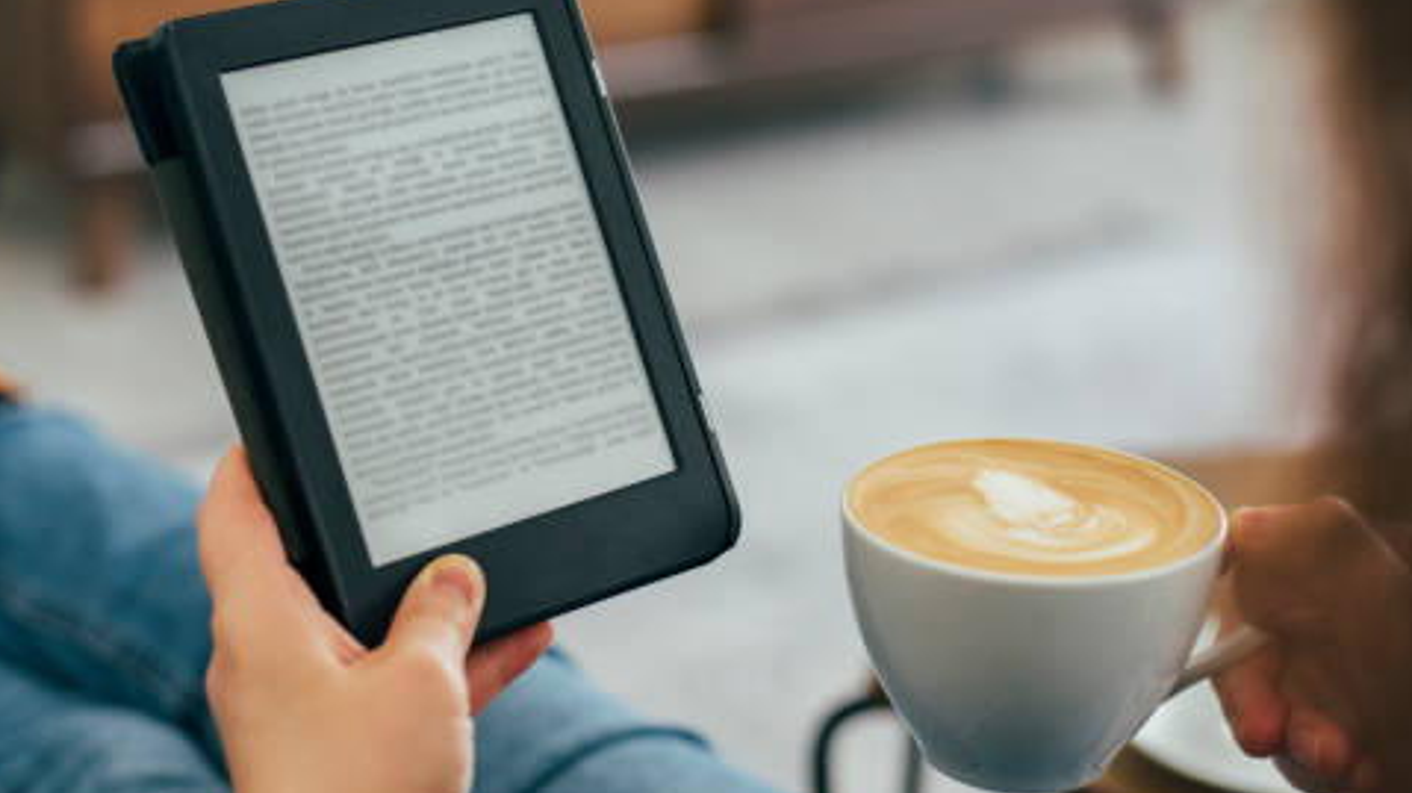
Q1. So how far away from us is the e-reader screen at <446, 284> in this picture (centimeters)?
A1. Approximately 74.3 cm.

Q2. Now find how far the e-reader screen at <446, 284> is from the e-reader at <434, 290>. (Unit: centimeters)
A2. Approximately 0.4 cm.

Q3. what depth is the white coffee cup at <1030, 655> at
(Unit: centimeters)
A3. Approximately 70.1 cm.

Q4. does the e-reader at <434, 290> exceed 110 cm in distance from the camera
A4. Nope.

